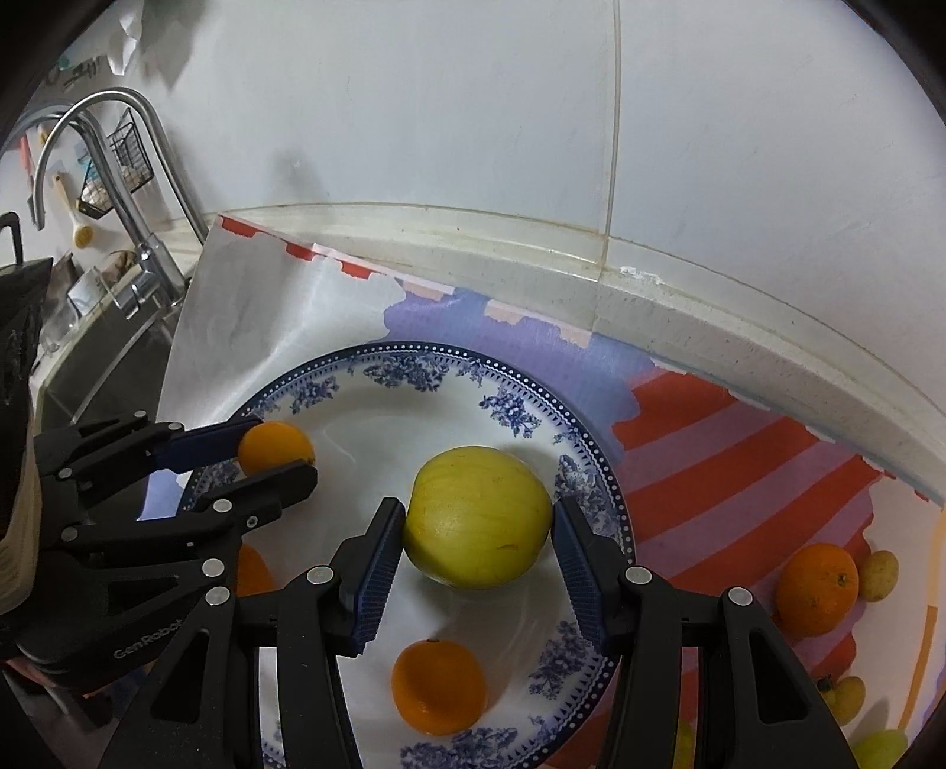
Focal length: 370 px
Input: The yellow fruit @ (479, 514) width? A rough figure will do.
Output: approximately 4 cm
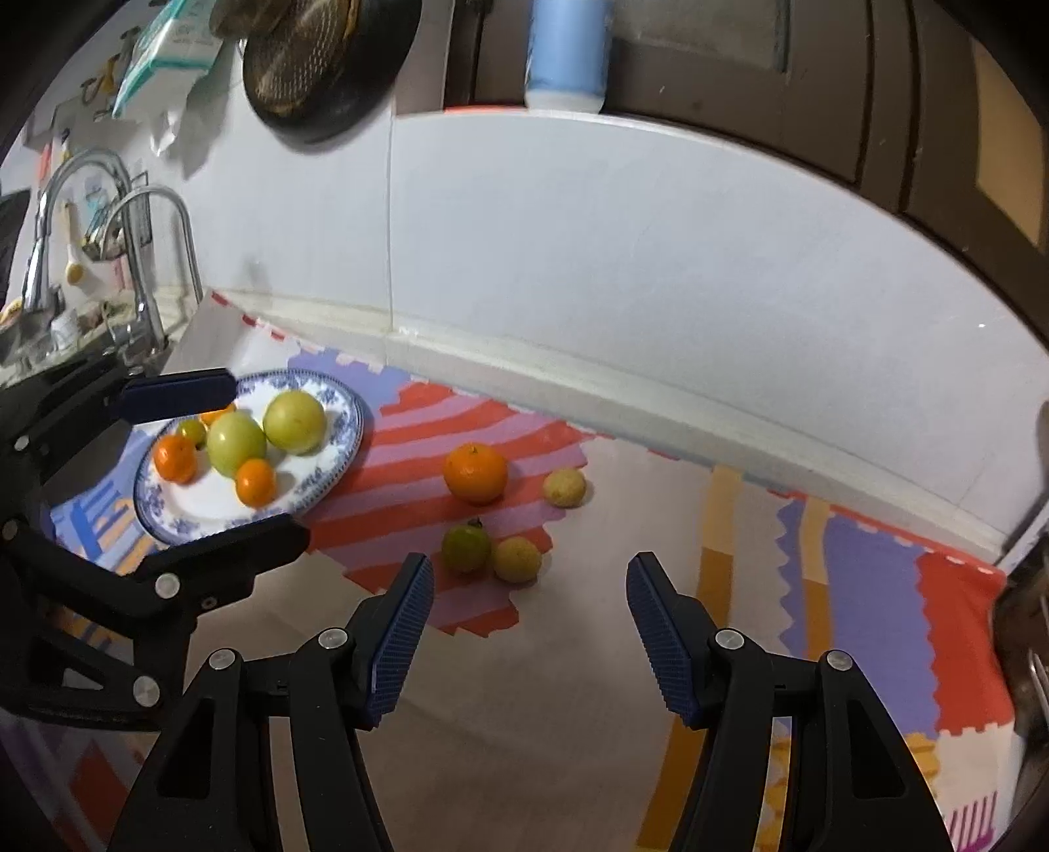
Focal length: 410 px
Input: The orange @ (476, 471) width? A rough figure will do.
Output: approximately 4 cm
